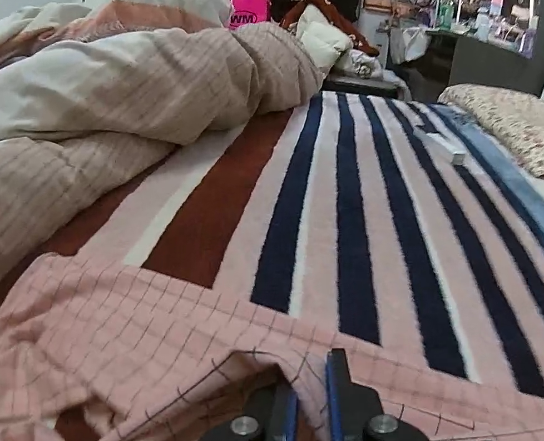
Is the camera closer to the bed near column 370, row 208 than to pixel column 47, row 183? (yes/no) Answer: No.
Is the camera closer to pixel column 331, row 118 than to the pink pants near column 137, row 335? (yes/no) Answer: No.
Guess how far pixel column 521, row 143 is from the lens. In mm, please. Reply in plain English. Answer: In this image, the depth of pixel column 521, row 143 is roughly 588 mm.
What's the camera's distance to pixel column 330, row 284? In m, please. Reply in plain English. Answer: The estimated depth of pixel column 330, row 284 from the camera is 0.284 m.
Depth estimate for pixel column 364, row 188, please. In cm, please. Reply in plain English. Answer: Pixel column 364, row 188 has a depth from the camera of 44.3 cm.
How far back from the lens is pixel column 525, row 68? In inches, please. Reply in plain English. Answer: From the lens, pixel column 525, row 68 is about 36.9 in away.
